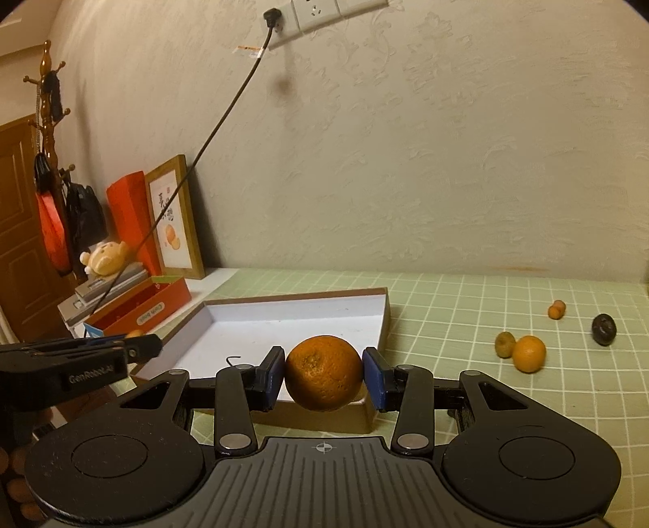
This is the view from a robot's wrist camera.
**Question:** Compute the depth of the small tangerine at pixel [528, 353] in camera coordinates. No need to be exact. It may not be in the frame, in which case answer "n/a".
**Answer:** Maybe 25cm.

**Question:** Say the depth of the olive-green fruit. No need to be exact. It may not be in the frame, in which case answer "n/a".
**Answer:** Depth: 29cm.

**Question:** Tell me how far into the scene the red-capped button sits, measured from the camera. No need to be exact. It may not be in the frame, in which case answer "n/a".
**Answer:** n/a

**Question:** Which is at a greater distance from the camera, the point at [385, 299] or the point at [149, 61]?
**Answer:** I think the point at [149, 61].

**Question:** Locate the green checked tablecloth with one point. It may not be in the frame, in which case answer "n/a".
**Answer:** [467, 309]

